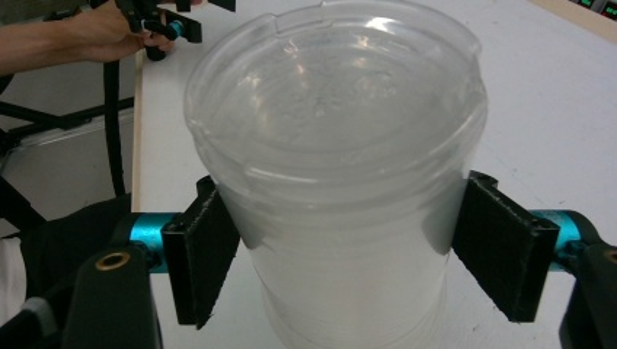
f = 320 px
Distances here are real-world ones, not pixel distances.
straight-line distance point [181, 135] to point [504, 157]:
30.5 cm.
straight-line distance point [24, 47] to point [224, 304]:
39.6 cm.
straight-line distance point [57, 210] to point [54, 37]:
97.4 cm.
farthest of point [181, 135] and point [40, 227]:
Point [40, 227].
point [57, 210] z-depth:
110.1 cm.
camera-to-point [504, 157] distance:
25.8 cm.
